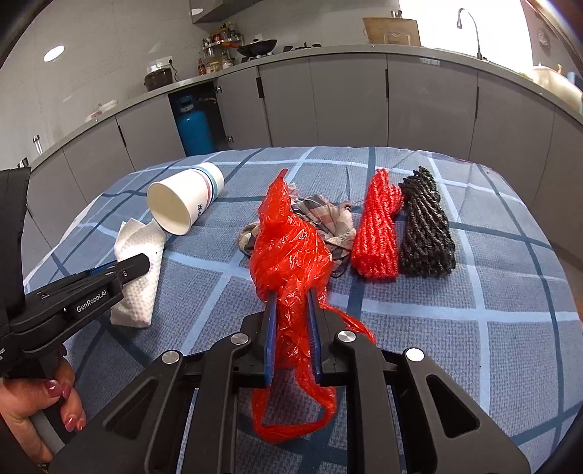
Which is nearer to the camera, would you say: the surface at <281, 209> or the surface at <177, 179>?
The surface at <281, 209>
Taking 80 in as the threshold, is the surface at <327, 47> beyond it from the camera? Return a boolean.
False
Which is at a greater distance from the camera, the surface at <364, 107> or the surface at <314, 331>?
The surface at <364, 107>
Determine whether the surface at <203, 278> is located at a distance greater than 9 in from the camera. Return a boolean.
False
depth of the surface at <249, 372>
Around 2.5 in
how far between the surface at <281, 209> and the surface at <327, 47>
Around 46.4 in
